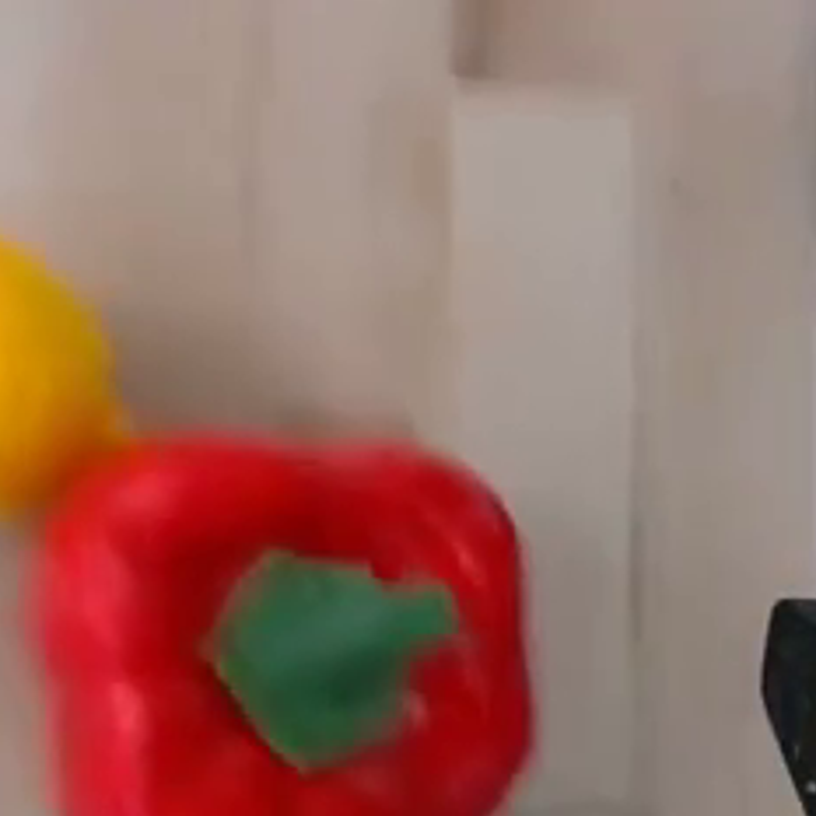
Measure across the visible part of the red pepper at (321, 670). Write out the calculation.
Actual size ~ 6.7 cm
Edges: (47, 670), (523, 670)
Size in the image = 523 - 47 = 476 px
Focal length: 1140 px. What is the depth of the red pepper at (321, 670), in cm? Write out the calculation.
Distance = focal length * actual size / size in the image = 1140 * 6.7 / 476 = 16.0 cm
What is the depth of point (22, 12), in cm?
22.1
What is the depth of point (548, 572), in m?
0.246
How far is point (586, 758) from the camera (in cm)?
24.7
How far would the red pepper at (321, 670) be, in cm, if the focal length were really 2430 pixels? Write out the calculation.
Distance = focal length * actual size / size in the image = 2430 * 6.7 / 476 = 34.2 cm
